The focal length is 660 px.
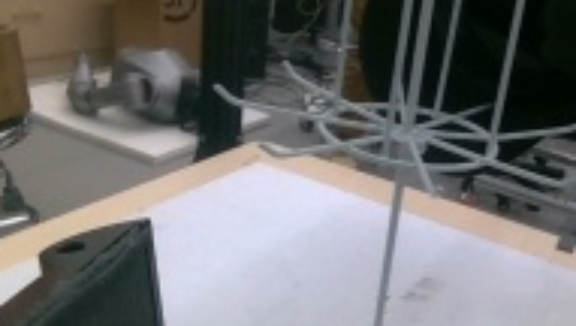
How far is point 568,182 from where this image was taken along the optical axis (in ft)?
8.189

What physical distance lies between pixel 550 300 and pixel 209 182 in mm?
405

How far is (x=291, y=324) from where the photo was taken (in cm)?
53.4

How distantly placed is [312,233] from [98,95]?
2.409 m

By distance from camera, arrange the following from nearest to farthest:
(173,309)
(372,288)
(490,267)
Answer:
(173,309) → (372,288) → (490,267)

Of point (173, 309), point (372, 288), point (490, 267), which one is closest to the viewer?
point (173, 309)

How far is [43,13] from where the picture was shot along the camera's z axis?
3302 millimetres

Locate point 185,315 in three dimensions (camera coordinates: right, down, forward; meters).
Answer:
(-0.080, 0.123, 0.538)

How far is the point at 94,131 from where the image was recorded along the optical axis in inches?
108.45

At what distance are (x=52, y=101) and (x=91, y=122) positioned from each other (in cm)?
30.5

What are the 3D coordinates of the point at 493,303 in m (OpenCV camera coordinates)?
(0.192, 0.131, 0.585)

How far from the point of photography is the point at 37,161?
8.216 ft

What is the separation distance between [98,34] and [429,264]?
125.76 inches

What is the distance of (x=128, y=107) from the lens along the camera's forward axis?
2898 mm

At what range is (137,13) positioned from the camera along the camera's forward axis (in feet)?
11.194

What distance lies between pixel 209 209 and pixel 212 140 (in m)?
1.051

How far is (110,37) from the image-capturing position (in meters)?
3.634

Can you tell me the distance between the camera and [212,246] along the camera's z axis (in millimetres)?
648

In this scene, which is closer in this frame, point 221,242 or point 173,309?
point 173,309

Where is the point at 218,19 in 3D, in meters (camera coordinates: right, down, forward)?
(-0.162, -0.354, 1.722)

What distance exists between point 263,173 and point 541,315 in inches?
15.22

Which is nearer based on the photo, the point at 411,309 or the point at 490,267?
the point at 411,309

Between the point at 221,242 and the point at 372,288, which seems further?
the point at 221,242
